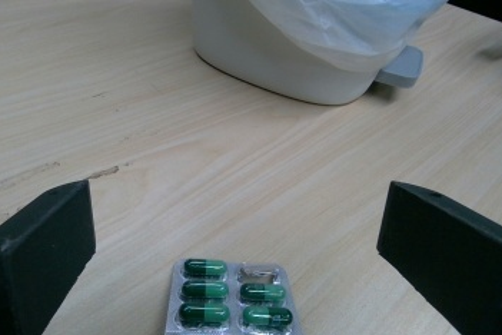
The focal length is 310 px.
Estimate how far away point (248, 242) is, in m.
0.175
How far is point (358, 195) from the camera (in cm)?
20.5
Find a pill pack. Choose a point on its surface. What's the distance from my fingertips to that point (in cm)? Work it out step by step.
Where the fingertips would meet: at (235, 192), depth ≈ 11.4 cm
Pill pack: at (230, 297), depth ≈ 14.5 cm
Forward = object depth - fingertip depth = 14.5 - 11.4 = 3.1 cm
Right of the fingertips ≈ 0.1 cm
Down from the fingertips ≈ 5.1 cm
Distance = √(forward² + right² + down²) = √(3.1² + 0.1² + 5.1²) = 6.0 cm
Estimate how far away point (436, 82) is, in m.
0.318
